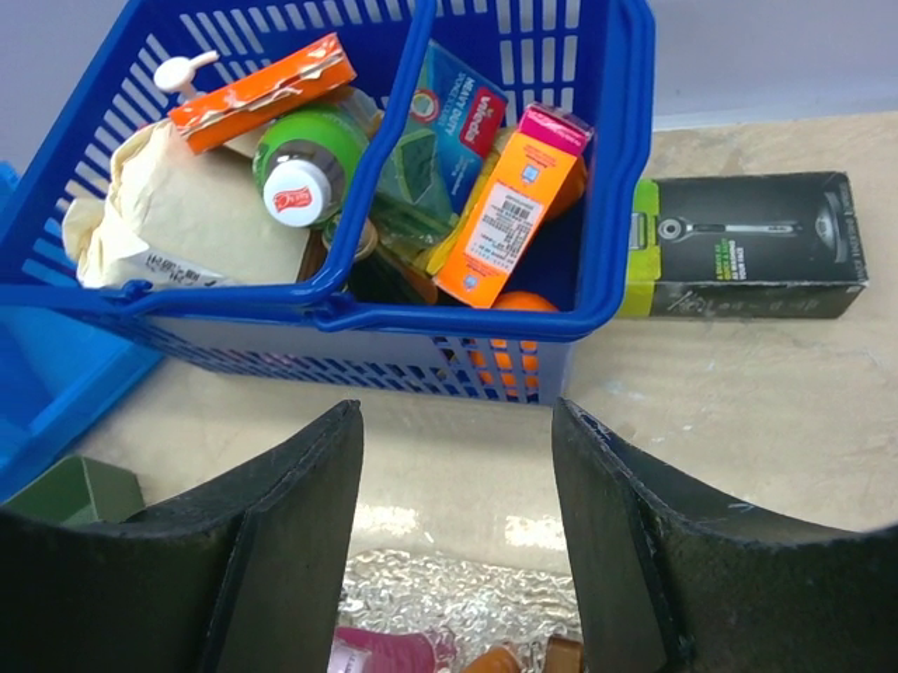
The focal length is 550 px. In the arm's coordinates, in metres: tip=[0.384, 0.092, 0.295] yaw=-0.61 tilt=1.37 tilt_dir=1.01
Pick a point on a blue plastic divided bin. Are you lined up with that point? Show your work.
Blue plastic divided bin: at (575, 55)
Going straight down, the gripper lands at: (546, 548)
Offset right in the picture ≈ 0.058 m
Offset up in the picture ≈ 0.329 m
Picture right, in the arm's axes = (cos(yaw), sin(yaw)) = (cos(-0.61), sin(-0.61)) = (0.820, -0.573)
Picture up, in the arm's axes = (-sin(yaw), cos(yaw)) = (0.573, 0.820)
Move = offset right × picture right + offset up × picture up = 0.058 × (0.820, -0.573) + 0.329 × (0.573, 0.820) = (0.236, 0.237) m
Target = tip + move = (0.384, 0.092) + (0.236, 0.237) = (0.620, 0.329) m
Length of the move = √(0.236² + 0.237²) = 0.334 m
Lined up (within 0.02 m)? 0.334 ≥ 0.02, so no
